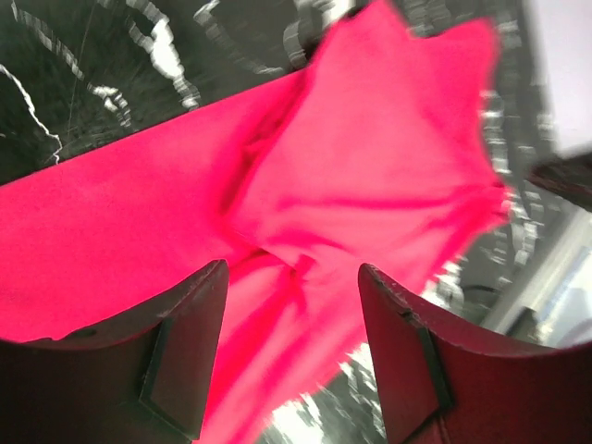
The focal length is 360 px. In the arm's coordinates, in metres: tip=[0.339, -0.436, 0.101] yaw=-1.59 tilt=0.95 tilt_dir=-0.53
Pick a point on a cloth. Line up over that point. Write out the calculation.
Cloth: pixel (348, 162)
Where the gripper would land: (221, 249)
Gap right in the picture ≈ 0.087 m
Gap up in the picture ≈ 0.055 m
Picture right, in the arm's axes = (cos(yaw), sin(yaw)) = (cos(-1.59), sin(-1.59)) = (-0.019, -1.000)
Picture up, in the arm's axes = (-sin(yaw), cos(yaw)) = (1.000, -0.019)
Move = gap right × picture right + gap up × picture up = 0.087 × (-0.019, -1.000) + 0.055 × (1.000, -0.019) = (0.053, -0.088) m
Goal = tip + move = (0.339, -0.436) + (0.053, -0.088) = (0.392, -0.524) m
Length of the move = √(0.053² + (-0.088)²) = 0.103 m
Lined up before the move (within 0.02 m)? 0.103 ≥ 0.02, so no
